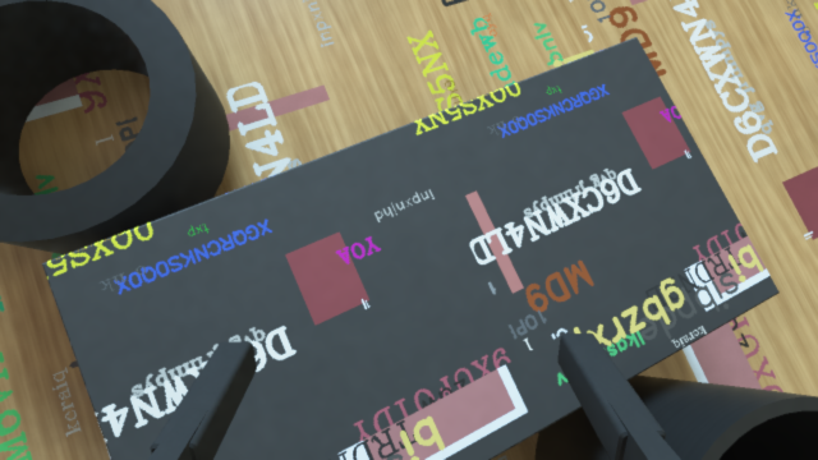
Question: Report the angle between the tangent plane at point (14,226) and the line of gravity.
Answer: 90°.

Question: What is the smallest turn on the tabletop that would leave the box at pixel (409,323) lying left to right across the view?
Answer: 25°.

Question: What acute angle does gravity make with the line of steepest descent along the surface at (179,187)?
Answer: 0°.

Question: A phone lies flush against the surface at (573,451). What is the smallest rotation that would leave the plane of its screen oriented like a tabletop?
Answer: 86°.

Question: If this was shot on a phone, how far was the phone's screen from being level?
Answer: 13°.

